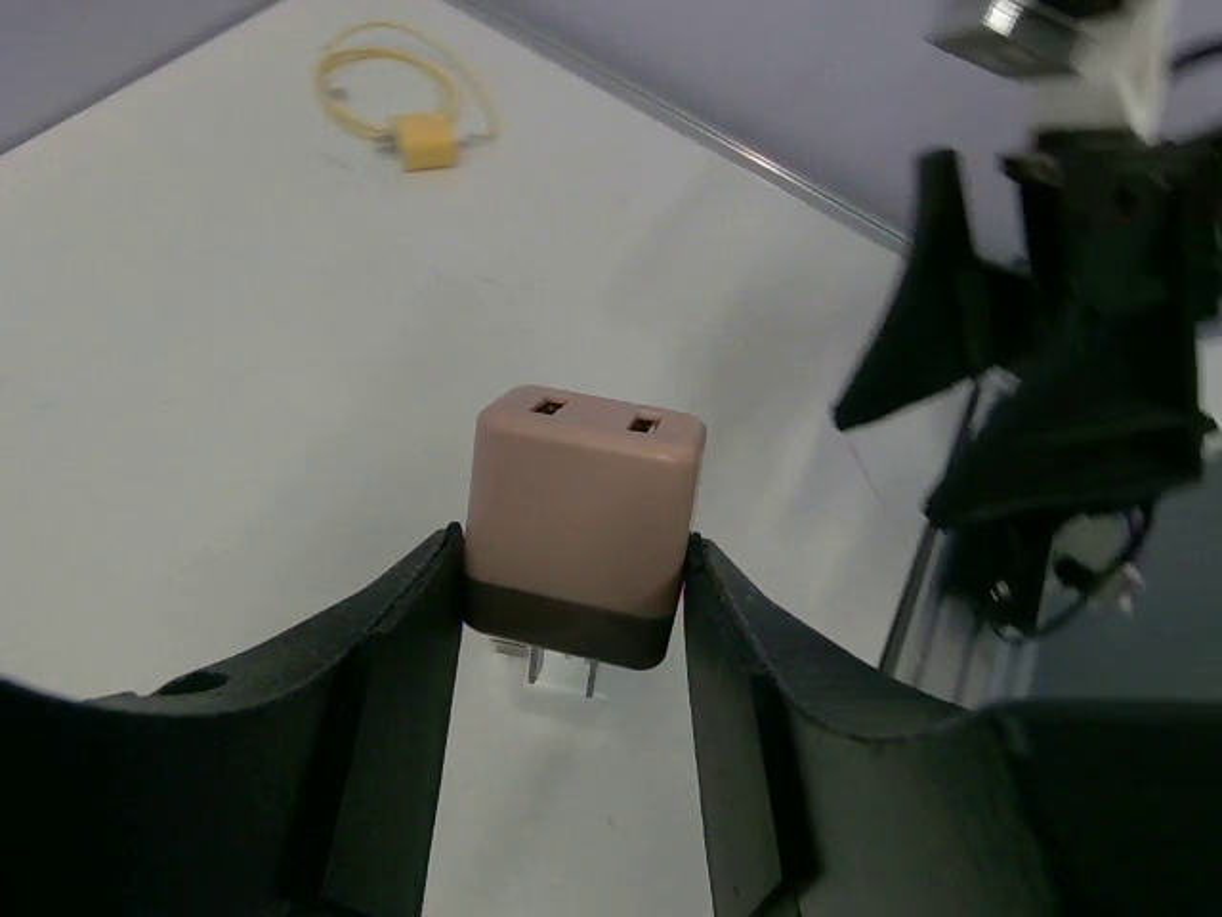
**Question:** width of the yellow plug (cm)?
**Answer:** About 4.8 centimeters, judging by the image.

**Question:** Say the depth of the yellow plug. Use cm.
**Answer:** Around 58.4 centimeters.

